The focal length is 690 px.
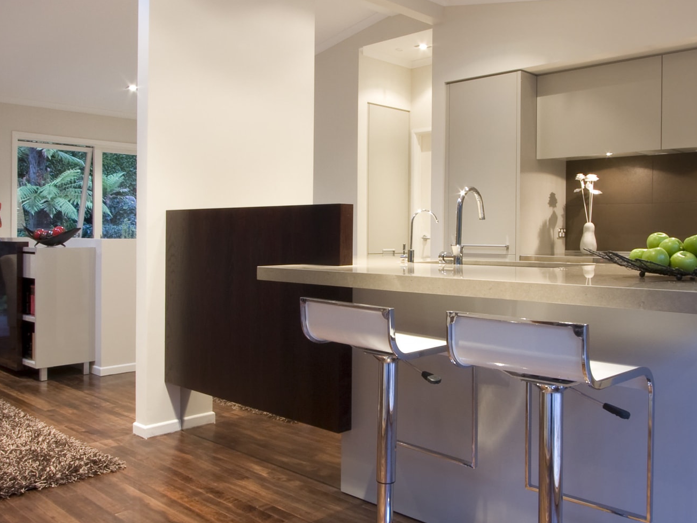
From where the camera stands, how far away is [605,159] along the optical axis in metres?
4.86

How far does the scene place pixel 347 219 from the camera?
2726mm

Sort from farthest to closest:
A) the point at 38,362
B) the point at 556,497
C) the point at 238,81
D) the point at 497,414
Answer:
the point at 38,362, the point at 238,81, the point at 497,414, the point at 556,497

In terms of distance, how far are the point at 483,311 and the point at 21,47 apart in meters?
5.17

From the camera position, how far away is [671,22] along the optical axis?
13.5 ft

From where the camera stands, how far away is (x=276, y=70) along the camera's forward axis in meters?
4.04

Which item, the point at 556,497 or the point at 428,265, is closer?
the point at 556,497

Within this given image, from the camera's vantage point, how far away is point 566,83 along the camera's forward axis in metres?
4.75

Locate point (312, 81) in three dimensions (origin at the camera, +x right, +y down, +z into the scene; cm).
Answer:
(-20, -106, 417)

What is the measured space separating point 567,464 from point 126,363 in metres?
4.11

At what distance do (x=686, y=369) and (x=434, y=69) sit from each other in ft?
12.8

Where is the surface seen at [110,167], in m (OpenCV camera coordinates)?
(-2.74, -1.07, 8.21)

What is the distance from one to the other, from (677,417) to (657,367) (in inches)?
5.5

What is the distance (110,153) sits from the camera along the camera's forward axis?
820 centimetres

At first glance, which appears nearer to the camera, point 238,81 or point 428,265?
point 428,265

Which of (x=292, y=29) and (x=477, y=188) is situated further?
(x=477, y=188)

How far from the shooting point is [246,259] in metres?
3.23

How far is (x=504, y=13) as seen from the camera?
193 inches

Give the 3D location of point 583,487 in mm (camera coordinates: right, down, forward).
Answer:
(683, 656, 1956)

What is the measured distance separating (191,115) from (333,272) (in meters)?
1.77

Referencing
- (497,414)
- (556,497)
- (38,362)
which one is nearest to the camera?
(556,497)

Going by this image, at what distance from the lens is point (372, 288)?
2.25 meters

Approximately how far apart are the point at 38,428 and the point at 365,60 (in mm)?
4149
